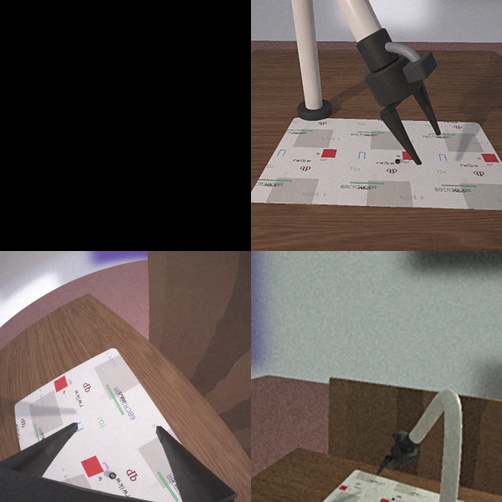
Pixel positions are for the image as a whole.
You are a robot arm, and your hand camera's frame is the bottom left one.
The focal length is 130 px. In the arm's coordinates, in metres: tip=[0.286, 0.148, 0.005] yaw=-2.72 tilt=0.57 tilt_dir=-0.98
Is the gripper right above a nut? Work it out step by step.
Nut: pixel (111, 477)
Where the gripper would land: (124, 434)
Error right in the image ≈ -0.018 m
Error up in the image ≈ -0.069 m
Image right, in the arm's axes = (cos(yaw), sin(yaw)) = (cos(-2.72), sin(-2.72)) = (-0.912, -0.409)
Image up, in the arm's axes = (-sin(yaw), cos(yaw)) = (0.409, -0.912)
Move = error right · image right + error up · image up = -0.018 · (-0.912, -0.409) + (-0.069) · (0.409, -0.912) = (-0.012, 0.070) m
Target = tip + move = (0.286, 0.148) + (-0.012, 0.070) = (0.274, 0.218) m
Distance to move = √((-0.012)² + 0.070²) = 0.071 m
Lined up (within 0.02 m)? 0.071 ≥ 0.02, so no
